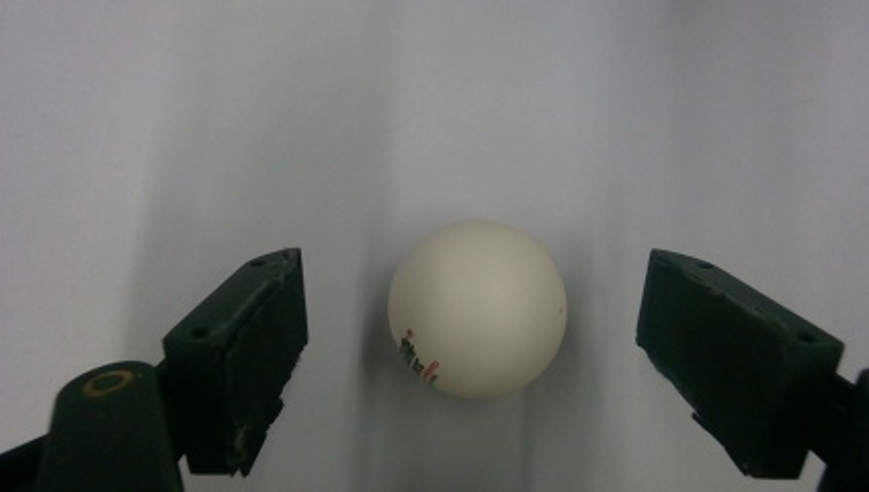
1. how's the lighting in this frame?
It's fairly dim and soft, with faint shadows on the pale surface.
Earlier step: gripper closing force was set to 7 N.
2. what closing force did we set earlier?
The closing force was set to 7 N.
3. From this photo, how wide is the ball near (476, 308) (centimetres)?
Approx. 4.0 centimetres.
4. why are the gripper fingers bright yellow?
They aren't, they're dark, nearly black.
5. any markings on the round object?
Yes, there's some small black and red printing near its lower left edge.
